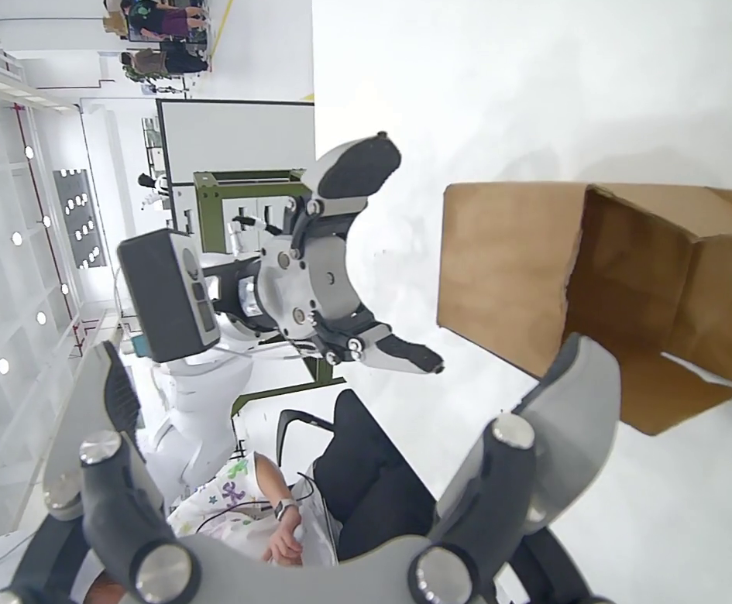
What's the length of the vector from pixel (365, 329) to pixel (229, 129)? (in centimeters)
166.6 centimeters
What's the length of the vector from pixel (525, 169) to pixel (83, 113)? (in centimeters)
739.8 centimeters
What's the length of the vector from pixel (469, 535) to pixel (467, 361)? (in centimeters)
28.5 centimeters
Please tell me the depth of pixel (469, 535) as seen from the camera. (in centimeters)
6.7 centimeters
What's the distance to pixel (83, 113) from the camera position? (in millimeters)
5263 millimeters
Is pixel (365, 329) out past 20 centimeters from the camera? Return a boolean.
true
